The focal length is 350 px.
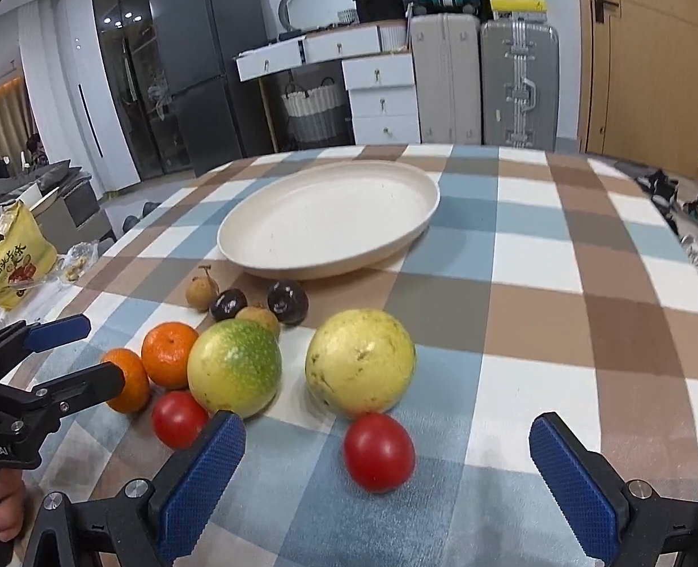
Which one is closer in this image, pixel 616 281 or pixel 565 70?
pixel 616 281

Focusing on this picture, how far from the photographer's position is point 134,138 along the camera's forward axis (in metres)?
2.871

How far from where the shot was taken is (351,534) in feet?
0.383

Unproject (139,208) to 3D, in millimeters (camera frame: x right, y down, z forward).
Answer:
(-1799, -676, 2540)

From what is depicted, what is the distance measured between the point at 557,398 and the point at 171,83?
2977 mm

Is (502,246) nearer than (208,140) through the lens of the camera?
Yes

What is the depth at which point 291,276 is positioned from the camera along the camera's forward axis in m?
0.238

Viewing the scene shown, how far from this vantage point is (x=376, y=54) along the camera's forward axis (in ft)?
5.302

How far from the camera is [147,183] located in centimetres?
323.6

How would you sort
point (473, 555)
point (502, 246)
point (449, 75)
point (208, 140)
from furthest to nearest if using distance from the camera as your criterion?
1. point (208, 140)
2. point (449, 75)
3. point (502, 246)
4. point (473, 555)

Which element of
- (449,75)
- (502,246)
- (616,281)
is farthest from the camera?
(449,75)

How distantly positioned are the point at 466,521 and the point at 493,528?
0.47 inches

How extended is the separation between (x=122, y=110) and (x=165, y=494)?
392.3cm

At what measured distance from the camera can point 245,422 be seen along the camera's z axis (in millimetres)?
172

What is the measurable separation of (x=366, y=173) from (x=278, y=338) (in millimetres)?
231

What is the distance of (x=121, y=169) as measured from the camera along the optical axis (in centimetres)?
308.3

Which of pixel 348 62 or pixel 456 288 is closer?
pixel 456 288

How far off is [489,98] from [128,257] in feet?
5.890

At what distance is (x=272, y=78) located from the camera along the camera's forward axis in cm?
215.9

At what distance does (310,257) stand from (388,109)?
5.984 ft

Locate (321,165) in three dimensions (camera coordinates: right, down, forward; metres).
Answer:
(-0.043, -0.173, 0.488)

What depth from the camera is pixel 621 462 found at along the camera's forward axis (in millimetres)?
108

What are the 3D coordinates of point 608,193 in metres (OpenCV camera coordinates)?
(0.292, -0.114, 0.309)
